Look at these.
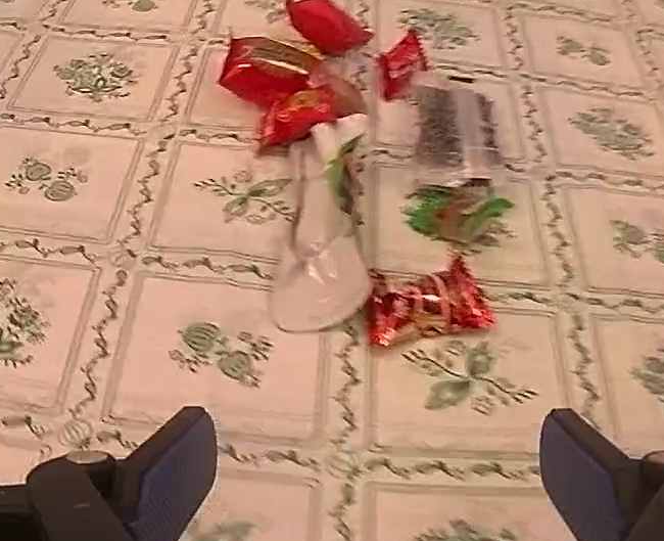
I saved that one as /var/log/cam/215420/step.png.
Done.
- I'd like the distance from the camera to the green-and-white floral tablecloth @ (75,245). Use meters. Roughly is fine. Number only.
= 0.34
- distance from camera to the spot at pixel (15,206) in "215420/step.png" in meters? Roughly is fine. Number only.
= 0.35
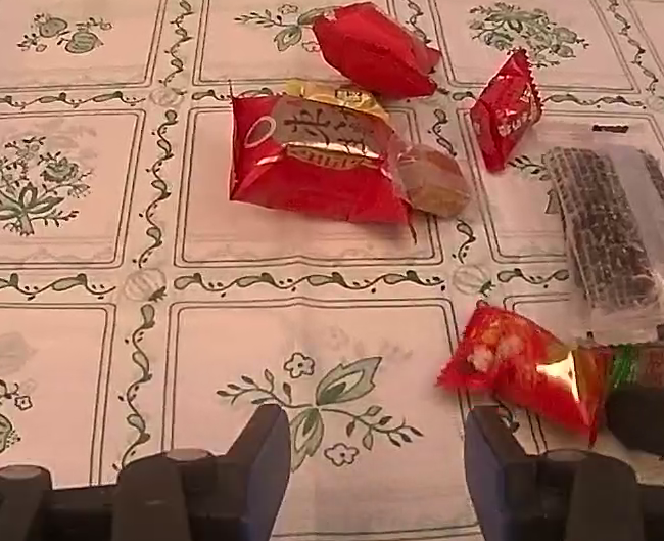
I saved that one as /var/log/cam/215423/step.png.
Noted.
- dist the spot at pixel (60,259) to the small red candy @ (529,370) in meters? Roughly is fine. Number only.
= 0.15
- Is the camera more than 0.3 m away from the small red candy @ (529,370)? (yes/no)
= no
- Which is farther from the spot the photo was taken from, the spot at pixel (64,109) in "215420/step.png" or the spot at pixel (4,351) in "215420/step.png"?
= spot at pixel (64,109) in "215420/step.png"
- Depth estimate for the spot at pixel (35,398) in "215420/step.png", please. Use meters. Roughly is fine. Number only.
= 0.28
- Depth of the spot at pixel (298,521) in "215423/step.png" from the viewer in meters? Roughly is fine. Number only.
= 0.19
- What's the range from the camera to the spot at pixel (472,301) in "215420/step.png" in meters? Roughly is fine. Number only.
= 0.33
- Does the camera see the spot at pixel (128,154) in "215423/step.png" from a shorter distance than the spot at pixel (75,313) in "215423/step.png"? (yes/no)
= no
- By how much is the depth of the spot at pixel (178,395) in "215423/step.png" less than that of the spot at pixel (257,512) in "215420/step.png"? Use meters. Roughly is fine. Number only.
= 0.06
